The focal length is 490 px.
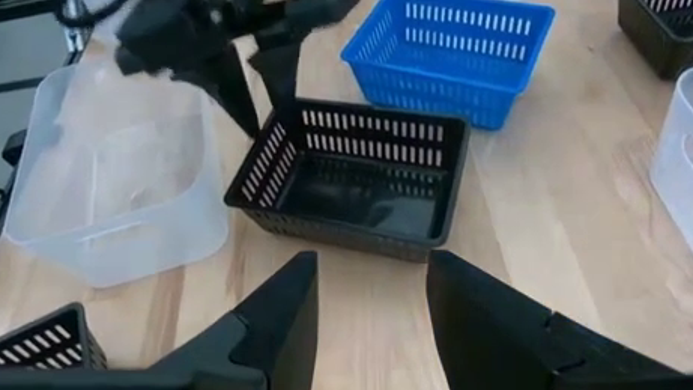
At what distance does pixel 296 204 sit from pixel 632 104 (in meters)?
0.287

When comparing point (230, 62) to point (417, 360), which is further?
point (230, 62)

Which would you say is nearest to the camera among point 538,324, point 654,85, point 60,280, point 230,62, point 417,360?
point 538,324

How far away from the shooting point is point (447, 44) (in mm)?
471

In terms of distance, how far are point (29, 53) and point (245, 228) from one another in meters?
2.555

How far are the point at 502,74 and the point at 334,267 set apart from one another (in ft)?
0.800

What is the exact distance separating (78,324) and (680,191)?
0.393m

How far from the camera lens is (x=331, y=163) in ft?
1.350

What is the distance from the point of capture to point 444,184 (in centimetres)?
38.1

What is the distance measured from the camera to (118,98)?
510mm

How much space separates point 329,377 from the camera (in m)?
0.304

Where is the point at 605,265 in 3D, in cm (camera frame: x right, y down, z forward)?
(16.9, 4.6, 32.6)

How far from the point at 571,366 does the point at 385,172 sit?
1.116ft

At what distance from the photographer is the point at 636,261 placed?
12.79 inches

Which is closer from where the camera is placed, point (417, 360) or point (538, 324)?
point (538, 324)

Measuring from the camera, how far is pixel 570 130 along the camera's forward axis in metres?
0.400

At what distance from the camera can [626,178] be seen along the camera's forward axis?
0.365 meters

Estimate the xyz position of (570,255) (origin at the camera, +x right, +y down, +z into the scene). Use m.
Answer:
(0.150, 0.040, 0.334)

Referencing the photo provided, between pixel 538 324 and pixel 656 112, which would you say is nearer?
pixel 538 324

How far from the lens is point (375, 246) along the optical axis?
33.1 cm

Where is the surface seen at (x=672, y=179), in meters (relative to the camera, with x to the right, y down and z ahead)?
(0.216, -0.010, 0.331)

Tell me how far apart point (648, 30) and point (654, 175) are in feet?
0.453

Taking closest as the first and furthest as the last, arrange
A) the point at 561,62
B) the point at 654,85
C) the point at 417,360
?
the point at 417,360, the point at 654,85, the point at 561,62
